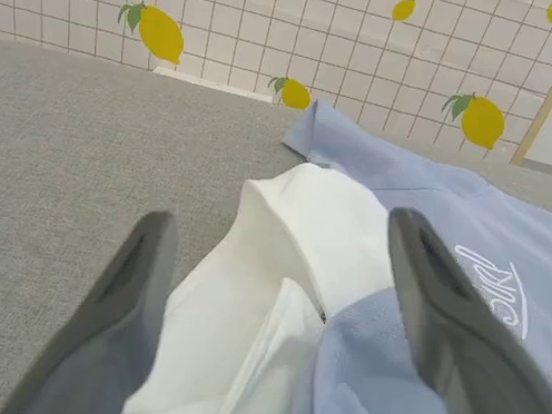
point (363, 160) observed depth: 35.9 cm
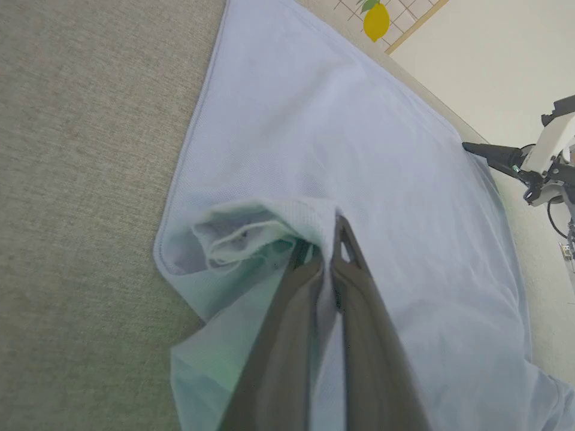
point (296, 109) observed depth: 21.0 cm
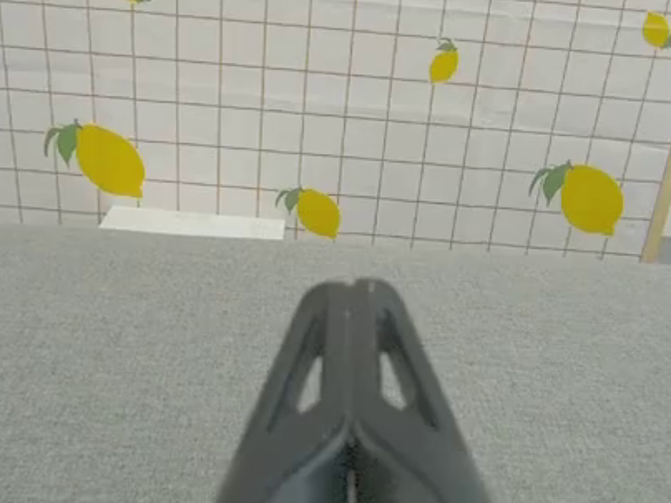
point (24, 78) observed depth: 92.7 cm
